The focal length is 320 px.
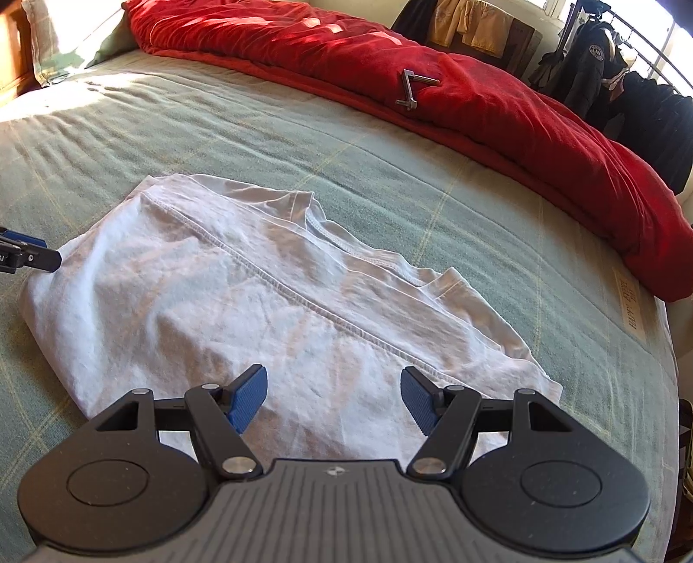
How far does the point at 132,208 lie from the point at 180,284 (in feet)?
0.400

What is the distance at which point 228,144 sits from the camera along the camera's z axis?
39.7cm

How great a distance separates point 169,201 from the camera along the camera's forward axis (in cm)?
29.7

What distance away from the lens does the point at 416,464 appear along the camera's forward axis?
0.056 meters

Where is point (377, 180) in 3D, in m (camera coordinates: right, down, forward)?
(0.055, -0.153, 0.402)

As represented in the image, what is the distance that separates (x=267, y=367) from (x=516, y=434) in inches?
7.21

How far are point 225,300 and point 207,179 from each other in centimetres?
17.1

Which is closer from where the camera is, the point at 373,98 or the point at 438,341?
the point at 438,341

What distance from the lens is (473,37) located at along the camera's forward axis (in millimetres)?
1017

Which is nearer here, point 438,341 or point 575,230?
point 438,341

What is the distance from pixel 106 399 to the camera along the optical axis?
0.610 ft

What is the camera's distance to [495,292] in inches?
12.69

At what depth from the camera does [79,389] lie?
183 mm

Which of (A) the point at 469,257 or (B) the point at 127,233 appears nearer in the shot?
(B) the point at 127,233

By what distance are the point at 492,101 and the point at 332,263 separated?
46.3 centimetres

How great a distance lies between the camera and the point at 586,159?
1.345 ft

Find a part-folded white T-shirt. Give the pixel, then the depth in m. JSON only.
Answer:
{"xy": [269, 312], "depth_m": 0.251}

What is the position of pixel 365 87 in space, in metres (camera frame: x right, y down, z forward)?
(0.060, -0.407, 0.526)
